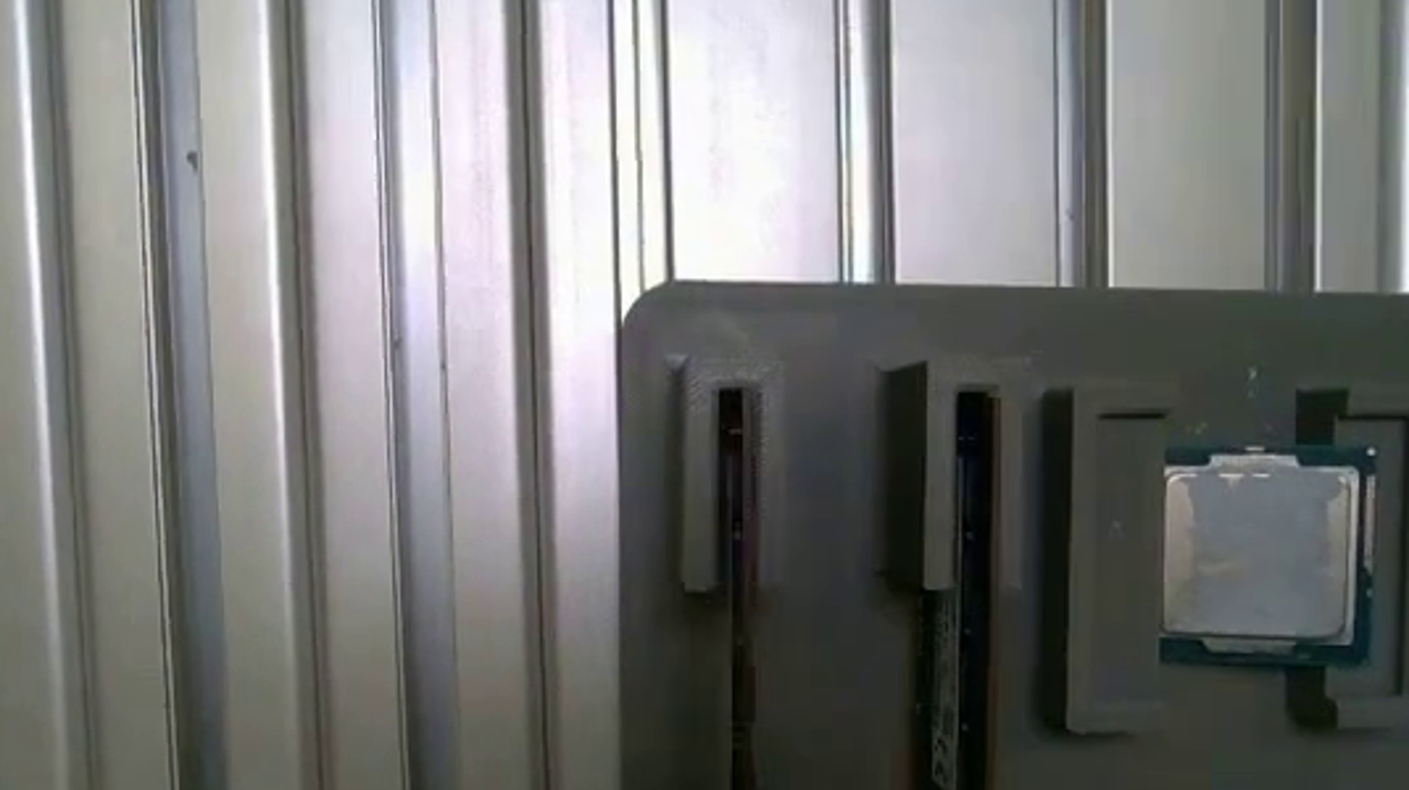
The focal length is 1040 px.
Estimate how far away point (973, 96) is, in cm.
17.8
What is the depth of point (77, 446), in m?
0.17
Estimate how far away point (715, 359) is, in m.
0.15
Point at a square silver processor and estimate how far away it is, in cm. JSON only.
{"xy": [1262, 525], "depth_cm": 17.0}
